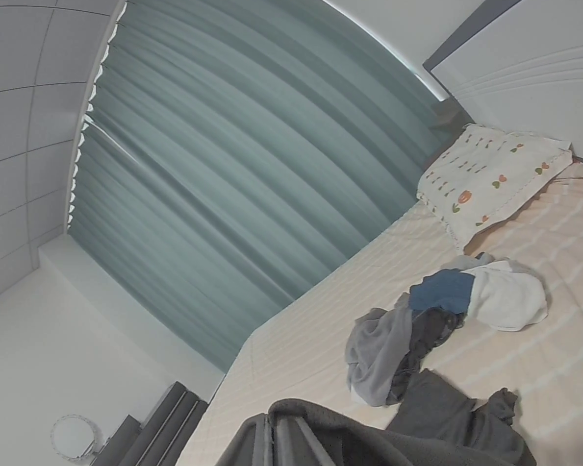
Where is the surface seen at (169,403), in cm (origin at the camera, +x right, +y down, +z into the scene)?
(-132.8, 183.3, 217.3)

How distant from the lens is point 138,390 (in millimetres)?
2223

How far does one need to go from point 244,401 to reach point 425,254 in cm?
100.2

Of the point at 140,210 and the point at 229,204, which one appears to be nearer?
the point at 229,204

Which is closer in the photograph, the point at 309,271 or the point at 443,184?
the point at 443,184

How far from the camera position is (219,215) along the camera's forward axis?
195.5cm

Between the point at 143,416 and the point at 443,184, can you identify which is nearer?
the point at 443,184

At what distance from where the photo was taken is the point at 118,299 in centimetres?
256.3

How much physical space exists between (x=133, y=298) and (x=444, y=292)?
3248 millimetres

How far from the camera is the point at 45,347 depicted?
1.857 meters

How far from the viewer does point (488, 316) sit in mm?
397

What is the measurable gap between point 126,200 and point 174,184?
2.109 ft

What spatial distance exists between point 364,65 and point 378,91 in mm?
172

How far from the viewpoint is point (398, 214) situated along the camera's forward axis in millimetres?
1605

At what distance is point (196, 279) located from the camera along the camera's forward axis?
229.7 centimetres

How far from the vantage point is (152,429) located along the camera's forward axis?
184.7cm

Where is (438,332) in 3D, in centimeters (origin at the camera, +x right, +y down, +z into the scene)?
(34.0, 21.1, 50.6)

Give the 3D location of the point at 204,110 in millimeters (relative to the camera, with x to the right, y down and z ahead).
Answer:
(-581, -873, 1659)

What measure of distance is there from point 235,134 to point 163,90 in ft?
2.252

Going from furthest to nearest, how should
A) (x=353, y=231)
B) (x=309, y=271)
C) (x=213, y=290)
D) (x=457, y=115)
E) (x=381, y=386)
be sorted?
(x=213, y=290)
(x=309, y=271)
(x=353, y=231)
(x=457, y=115)
(x=381, y=386)

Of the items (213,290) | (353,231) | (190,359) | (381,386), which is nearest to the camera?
(381,386)

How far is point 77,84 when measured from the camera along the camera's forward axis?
1.607 meters

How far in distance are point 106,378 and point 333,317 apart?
9.103 ft
